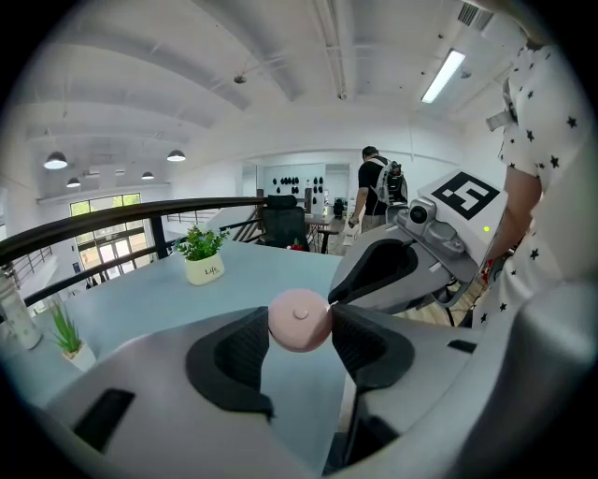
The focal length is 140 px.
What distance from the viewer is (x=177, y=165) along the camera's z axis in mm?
4058

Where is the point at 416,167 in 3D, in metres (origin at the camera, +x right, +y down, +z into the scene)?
(2.659, -1.629, 2.486)

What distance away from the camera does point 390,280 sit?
4.08 inches

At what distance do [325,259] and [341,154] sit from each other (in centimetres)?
415.5

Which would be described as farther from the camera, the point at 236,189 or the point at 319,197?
the point at 319,197

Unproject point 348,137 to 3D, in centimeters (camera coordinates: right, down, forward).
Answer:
(108.4, -230.2, 269.0)

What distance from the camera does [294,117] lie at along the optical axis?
2838 millimetres

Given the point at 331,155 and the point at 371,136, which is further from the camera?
the point at 331,155

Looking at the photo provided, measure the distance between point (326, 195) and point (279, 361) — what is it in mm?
4973

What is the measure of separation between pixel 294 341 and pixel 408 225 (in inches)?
5.90

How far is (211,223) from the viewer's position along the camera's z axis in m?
2.41

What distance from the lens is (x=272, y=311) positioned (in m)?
0.10

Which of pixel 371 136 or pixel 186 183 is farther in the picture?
pixel 186 183

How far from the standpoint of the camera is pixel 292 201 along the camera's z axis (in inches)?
62.37

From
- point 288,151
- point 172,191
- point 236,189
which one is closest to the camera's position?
point 288,151

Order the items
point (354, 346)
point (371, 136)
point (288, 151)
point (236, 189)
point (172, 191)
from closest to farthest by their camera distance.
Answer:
point (354, 346) → point (371, 136) → point (288, 151) → point (236, 189) → point (172, 191)

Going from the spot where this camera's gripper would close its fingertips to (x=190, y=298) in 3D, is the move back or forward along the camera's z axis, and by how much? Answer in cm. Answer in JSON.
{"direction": "forward", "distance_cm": 19.5}

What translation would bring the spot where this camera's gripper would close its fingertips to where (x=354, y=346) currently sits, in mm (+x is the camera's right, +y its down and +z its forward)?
(22, 6, -46)

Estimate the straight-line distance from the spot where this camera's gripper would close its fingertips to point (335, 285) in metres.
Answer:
0.03

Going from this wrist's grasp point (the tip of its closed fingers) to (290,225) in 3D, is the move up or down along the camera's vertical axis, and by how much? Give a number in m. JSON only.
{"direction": "up", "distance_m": 0.197}

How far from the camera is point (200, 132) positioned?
3.43 m

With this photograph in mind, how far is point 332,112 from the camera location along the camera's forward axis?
8.551 feet

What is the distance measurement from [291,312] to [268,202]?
1.48 m

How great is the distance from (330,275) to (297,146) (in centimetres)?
349.2

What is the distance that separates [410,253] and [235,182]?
4.53 meters

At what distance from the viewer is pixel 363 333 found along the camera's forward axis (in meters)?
0.06

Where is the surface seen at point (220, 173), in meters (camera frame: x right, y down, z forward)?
(-2.470, -2.030, 3.805)
